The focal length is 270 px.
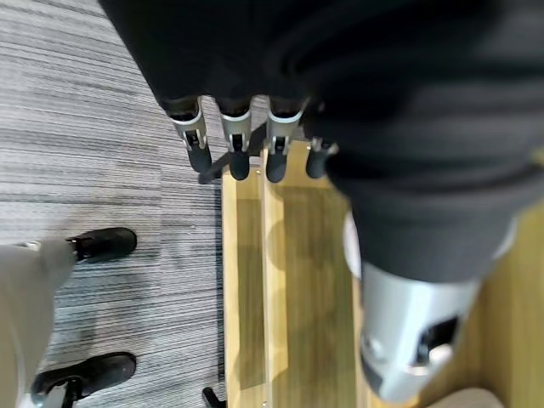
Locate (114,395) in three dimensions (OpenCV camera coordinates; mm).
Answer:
(-338, 366, 552)

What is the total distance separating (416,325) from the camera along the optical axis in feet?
0.27

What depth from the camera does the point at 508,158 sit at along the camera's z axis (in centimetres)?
4.6

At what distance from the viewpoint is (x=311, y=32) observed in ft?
0.15

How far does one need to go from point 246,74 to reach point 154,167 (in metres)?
0.60

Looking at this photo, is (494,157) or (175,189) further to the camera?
(175,189)

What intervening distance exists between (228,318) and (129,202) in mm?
329

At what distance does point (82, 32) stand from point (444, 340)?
77.6 cm

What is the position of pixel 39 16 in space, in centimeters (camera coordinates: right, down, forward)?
(-47.0, -40.2, 51.3)

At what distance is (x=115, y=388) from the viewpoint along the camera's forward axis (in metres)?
0.55

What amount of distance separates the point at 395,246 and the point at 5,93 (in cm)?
72.2

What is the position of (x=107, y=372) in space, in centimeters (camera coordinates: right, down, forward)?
(-33.0, 29.8, 51.7)

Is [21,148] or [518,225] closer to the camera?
[518,225]

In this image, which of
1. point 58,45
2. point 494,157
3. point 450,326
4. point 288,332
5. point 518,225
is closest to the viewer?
point 494,157

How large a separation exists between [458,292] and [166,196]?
62.5 centimetres

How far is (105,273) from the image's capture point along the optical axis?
552 mm

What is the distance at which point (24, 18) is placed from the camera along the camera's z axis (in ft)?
1.64

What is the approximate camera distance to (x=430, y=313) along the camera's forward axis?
7.1 centimetres

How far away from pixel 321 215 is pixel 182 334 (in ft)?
1.44

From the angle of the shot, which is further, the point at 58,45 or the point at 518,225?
the point at 58,45

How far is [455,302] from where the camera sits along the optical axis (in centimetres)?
7.0

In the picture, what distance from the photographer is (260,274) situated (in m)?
0.61

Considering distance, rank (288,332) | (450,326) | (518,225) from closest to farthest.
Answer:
(450,326)
(518,225)
(288,332)
